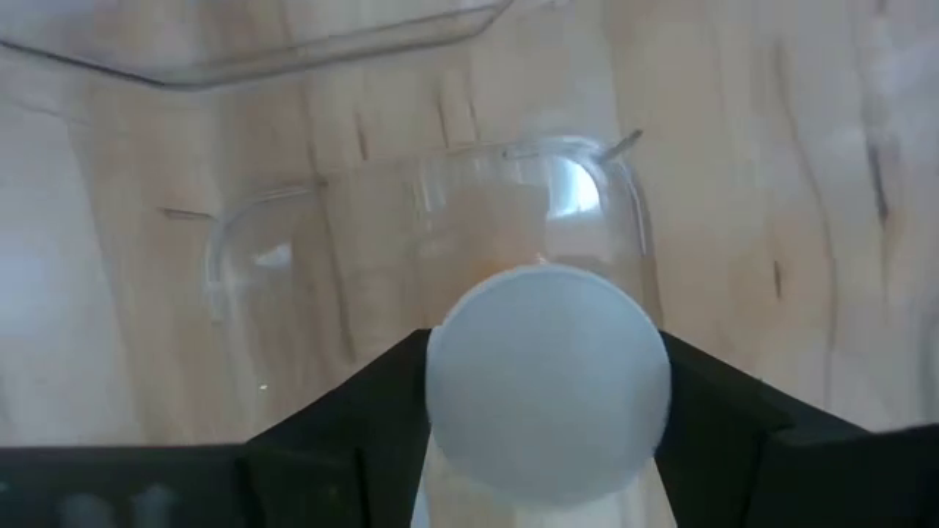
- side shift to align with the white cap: right by 0.003m
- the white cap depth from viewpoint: 0.084m
